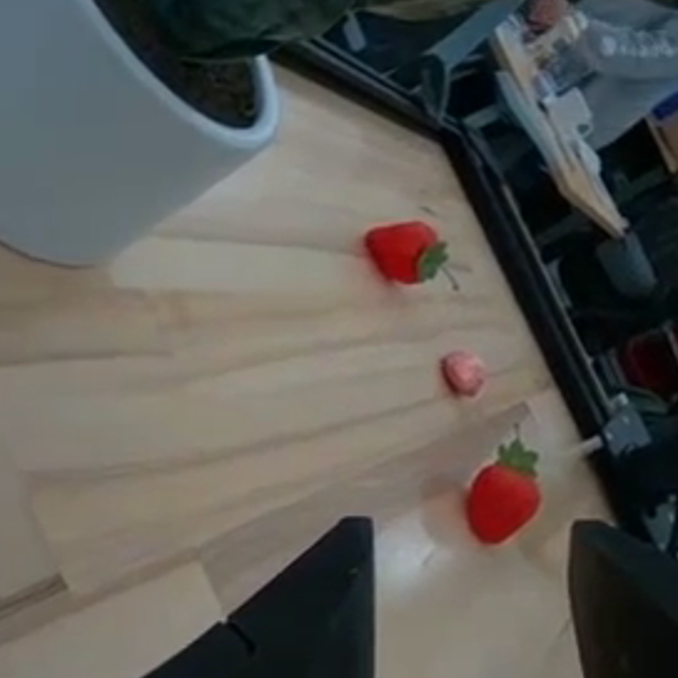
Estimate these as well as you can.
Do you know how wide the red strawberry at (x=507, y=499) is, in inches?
1.5 in.
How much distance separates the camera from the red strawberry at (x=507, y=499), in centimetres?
44.8 cm.
